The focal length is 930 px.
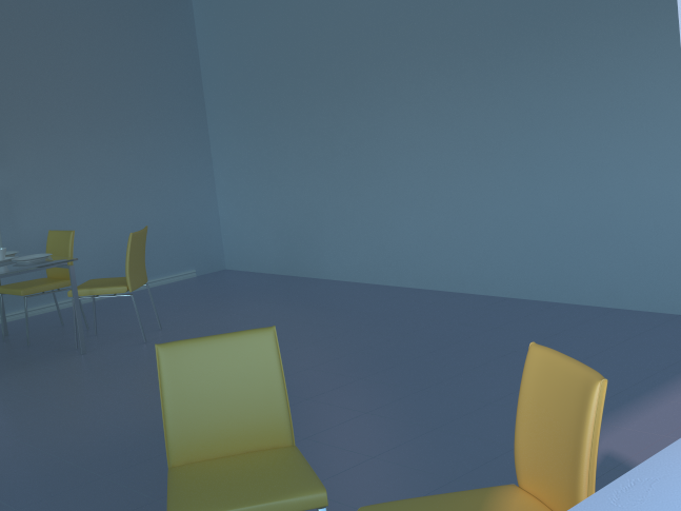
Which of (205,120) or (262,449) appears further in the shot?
(205,120)

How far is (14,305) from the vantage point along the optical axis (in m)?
7.15

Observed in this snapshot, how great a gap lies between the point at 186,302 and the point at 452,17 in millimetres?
2879

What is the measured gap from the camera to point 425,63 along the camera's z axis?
20.3ft

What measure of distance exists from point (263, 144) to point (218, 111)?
2.30 feet

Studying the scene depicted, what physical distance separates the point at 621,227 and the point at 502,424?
1984 mm

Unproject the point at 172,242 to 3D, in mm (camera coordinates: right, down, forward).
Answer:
(-1470, -111, 8101)

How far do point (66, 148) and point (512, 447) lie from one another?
507 cm

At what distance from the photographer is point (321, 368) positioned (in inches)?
190

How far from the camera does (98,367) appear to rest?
5.36m

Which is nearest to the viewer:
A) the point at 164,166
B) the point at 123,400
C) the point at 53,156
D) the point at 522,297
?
the point at 123,400

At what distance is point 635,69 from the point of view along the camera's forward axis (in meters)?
5.10

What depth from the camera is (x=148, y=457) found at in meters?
3.78

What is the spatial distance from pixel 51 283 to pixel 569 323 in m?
3.38

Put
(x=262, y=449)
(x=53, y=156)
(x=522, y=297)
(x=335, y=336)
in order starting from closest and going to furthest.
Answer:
(x=262, y=449) → (x=335, y=336) → (x=522, y=297) → (x=53, y=156)

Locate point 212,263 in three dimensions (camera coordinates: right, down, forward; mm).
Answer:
(-1160, 75, 8404)

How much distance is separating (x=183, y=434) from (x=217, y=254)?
233 inches

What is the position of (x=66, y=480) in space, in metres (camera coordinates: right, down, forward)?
(-1.06, 0.87, 3.61)

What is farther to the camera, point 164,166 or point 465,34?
point 164,166

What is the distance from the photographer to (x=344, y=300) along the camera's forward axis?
6.48m

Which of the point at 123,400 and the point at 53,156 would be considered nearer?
the point at 123,400

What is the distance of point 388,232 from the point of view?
674 centimetres

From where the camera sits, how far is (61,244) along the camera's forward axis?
6.45 m
